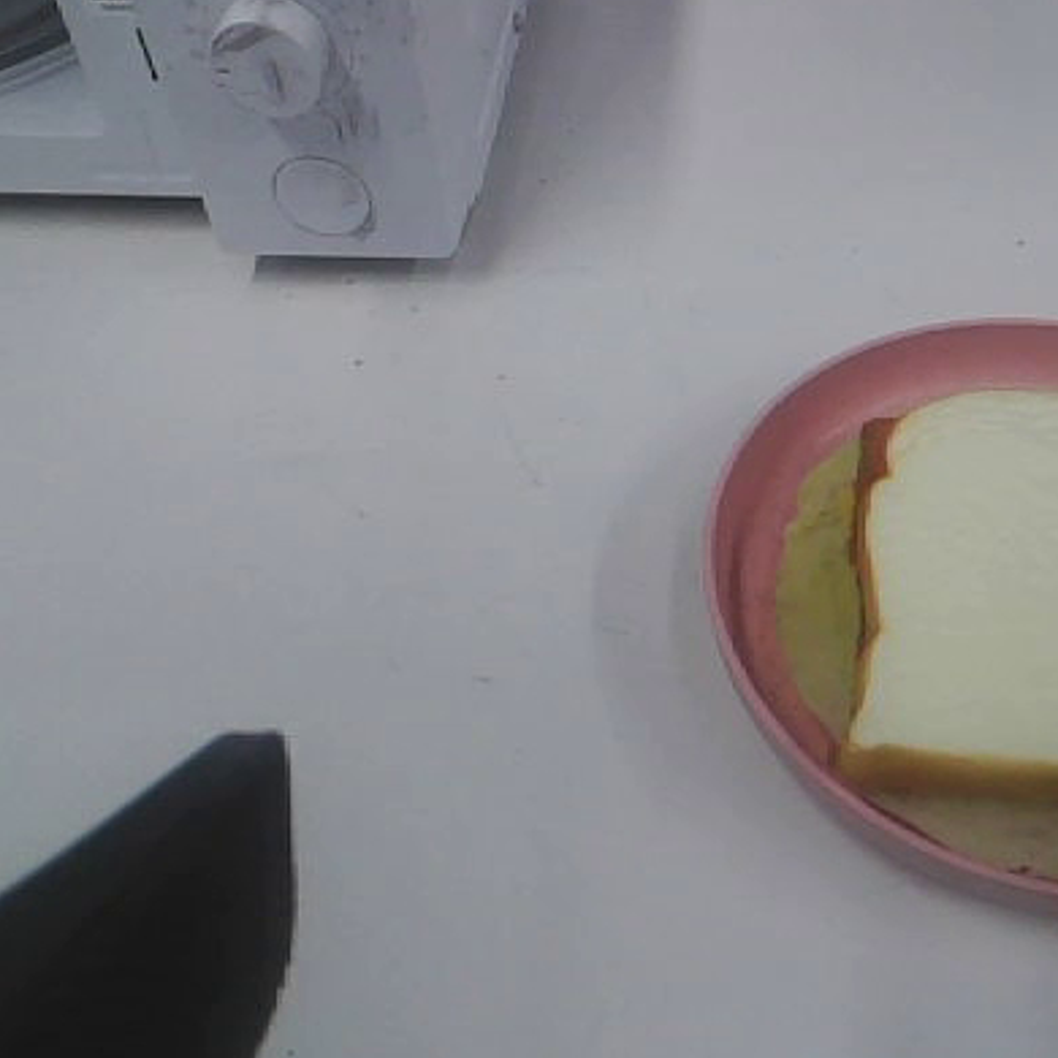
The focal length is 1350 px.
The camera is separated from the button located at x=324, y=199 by 505 mm.
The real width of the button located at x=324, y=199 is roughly 35 mm.
